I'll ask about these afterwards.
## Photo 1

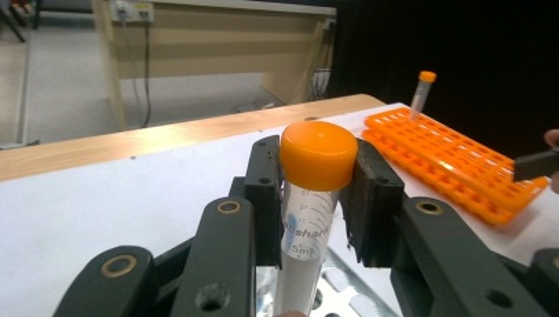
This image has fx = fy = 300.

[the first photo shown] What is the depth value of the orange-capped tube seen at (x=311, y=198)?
9.5cm

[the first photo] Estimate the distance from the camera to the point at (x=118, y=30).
129.8cm

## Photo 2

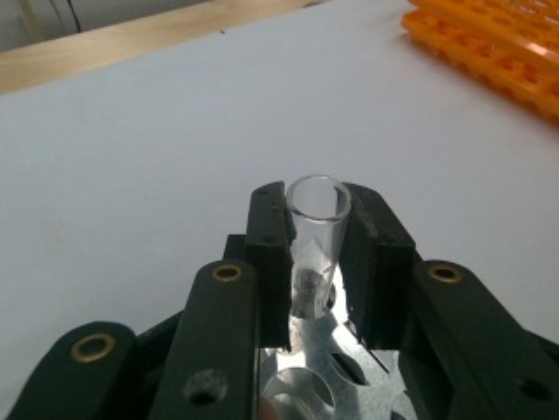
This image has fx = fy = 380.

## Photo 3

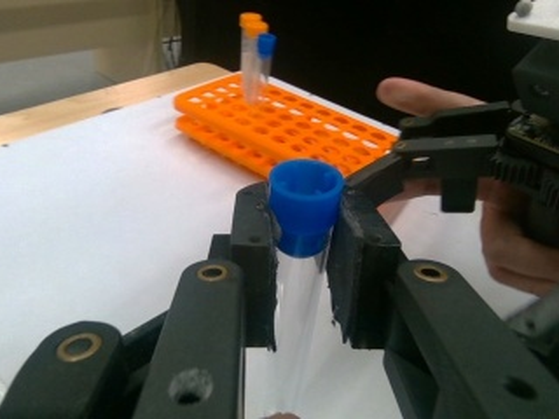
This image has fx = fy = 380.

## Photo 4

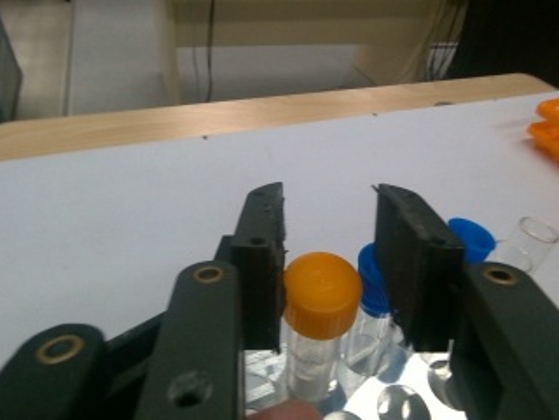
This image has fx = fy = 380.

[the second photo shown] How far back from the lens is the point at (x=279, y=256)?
7.8cm

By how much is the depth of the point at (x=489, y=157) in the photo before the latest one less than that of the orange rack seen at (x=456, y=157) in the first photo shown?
23.8cm

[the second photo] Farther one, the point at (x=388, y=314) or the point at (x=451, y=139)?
the point at (x=451, y=139)

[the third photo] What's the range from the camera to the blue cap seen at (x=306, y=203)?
9.3cm

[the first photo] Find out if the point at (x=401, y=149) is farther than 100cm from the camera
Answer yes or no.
no

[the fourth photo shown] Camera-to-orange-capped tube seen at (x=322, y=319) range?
7.7cm

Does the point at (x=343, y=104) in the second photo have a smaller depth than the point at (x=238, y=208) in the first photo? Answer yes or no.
no

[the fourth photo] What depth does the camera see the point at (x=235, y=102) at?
46.7cm

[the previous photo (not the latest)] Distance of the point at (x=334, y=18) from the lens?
109.8cm

